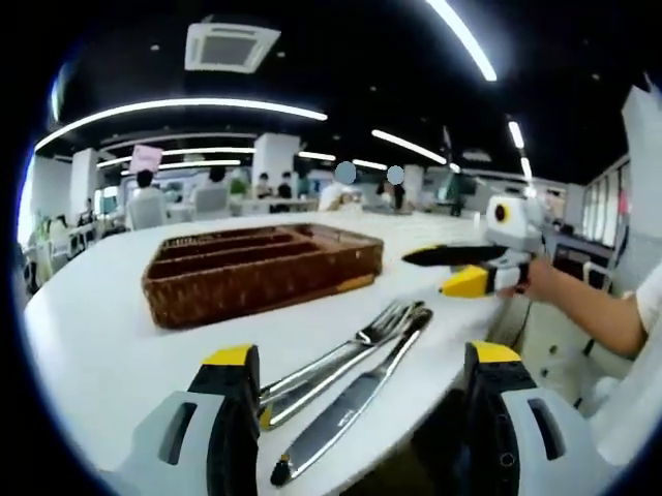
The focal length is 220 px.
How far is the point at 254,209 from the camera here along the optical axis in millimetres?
2651

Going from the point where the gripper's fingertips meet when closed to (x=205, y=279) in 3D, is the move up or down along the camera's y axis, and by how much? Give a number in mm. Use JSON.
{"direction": "up", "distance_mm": 26}

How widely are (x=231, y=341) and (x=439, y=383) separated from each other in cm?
17.9

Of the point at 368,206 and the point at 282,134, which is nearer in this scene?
the point at 368,206

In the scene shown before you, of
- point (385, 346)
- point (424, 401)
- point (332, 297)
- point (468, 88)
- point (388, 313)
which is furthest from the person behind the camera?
point (468, 88)

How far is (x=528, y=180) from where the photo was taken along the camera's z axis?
11.970ft

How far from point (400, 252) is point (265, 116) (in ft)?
14.30

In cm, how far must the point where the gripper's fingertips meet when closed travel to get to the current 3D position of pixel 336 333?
8.0

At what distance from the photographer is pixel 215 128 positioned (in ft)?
10.92

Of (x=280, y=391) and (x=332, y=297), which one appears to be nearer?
(x=280, y=391)

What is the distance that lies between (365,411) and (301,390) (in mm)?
46

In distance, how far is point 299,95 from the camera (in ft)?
9.04

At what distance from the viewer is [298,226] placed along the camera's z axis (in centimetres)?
51.2

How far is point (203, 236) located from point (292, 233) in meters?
0.19

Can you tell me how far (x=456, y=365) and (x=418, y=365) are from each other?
0.03 metres

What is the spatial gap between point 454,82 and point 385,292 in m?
3.23

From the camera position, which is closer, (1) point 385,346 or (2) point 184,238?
(1) point 385,346

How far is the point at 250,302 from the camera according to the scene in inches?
8.69

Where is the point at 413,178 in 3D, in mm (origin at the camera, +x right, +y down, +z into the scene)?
(1438, -1811, 4853)

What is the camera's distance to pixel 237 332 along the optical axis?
18.2 cm

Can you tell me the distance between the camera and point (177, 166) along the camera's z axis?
10.712 ft

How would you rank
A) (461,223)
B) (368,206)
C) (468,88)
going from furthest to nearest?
1. (468,88)
2. (368,206)
3. (461,223)

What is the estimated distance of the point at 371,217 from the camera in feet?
4.01

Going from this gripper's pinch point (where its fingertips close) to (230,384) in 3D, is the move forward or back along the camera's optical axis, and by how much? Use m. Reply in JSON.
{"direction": "back", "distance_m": 0.058}

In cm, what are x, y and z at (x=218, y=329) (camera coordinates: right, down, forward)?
(-13.3, 7.4, 18.0)

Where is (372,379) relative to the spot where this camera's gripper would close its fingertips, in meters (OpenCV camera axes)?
(0.017, 0.041, 0.017)

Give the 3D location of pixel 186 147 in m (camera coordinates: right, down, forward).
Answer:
(-3.565, -2.313, 3.292)
